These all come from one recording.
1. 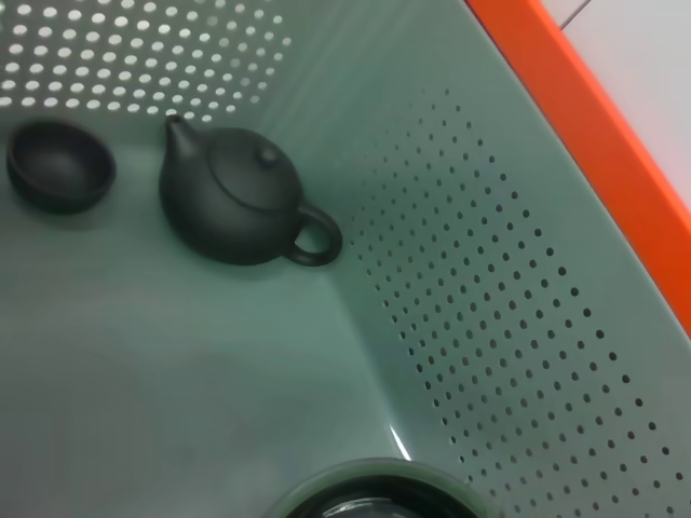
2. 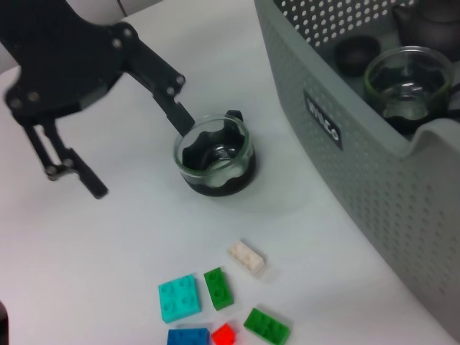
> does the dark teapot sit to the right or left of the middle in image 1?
Left
